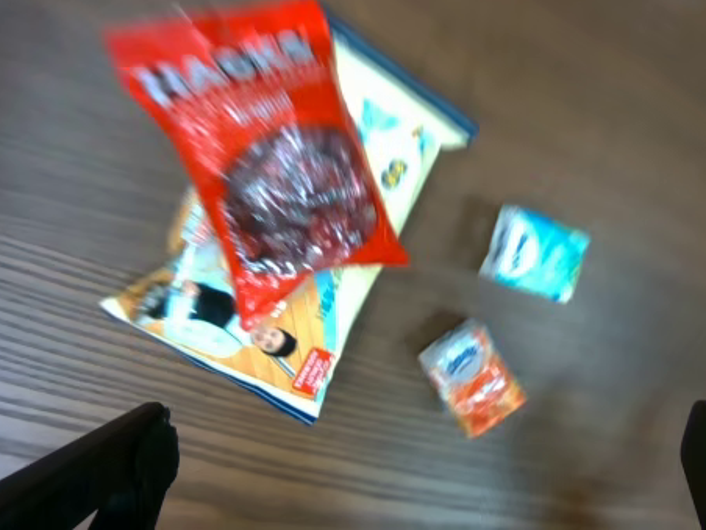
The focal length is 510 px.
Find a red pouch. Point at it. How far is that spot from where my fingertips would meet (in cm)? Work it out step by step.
Where the fingertips would meet: at (425, 430), depth ≈ 9.5 cm
Red pouch: at (227, 71), depth ≈ 25.6 cm
Ahead = object depth − fingertip depth = 25.6 − 9.5 = 16.1 cm
Right of the fingertips ≈ -10.2 cm
Down from the fingertips ≈ -12.5 cm
Distance = √(ahead² + right² + down²) = √(16.1² + (-10.2)² + (-12.5)²) = 22.8 cm
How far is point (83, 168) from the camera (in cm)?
28.3
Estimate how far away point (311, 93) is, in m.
0.270
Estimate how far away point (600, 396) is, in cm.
44.3
